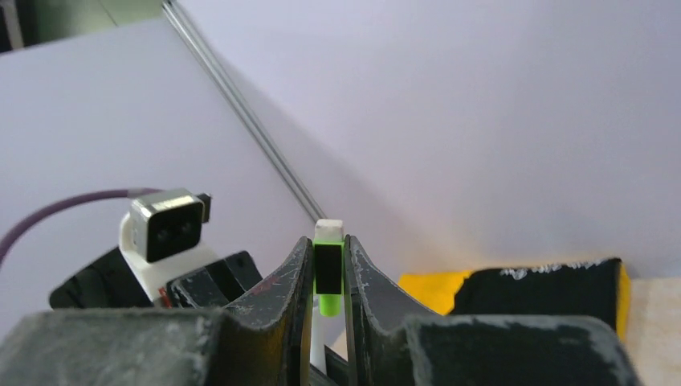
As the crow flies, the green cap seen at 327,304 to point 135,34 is 94.4 cm.
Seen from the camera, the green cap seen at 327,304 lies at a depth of 14.7 cm.
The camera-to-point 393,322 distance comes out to 6.8 cm.
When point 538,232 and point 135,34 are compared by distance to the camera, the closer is point 538,232.
